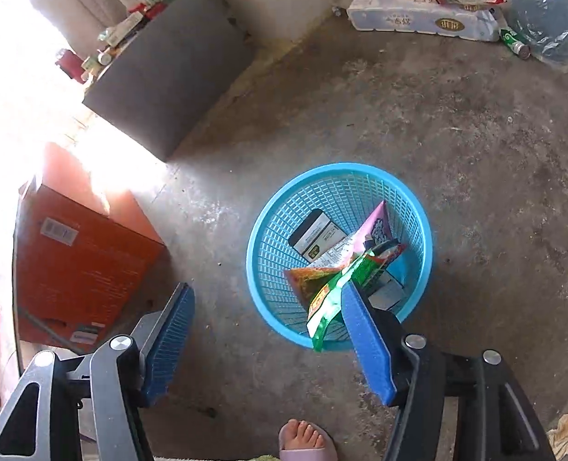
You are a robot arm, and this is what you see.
Which is further off, the spot at pixel (353, 117) or the spot at pixel (204, 64)? Answer in a sentence. Answer: Of the spot at pixel (353, 117) and the spot at pixel (204, 64), the one sitting further away is the spot at pixel (204, 64).
How far into the scene is the spot at pixel (365, 337), counting from the camera? Answer in a sentence. Answer: Along the camera's viewing axis, the spot at pixel (365, 337) is 91 millimetres out.
Report the depth value at the spot at pixel (338, 390). Answer in a sentence. Answer: Along the camera's viewing axis, the spot at pixel (338, 390) is 485 millimetres out.
How far is the spot at pixel (480, 55) from where the picture was taken? Answer in a sentence. Answer: From the viewpoint of this photo, the spot at pixel (480, 55) is 568 millimetres away.
From the camera, how far is the spot at pixel (336, 155)? Answer in a sentence. Answer: Along the camera's viewing axis, the spot at pixel (336, 155) is 672 millimetres out.
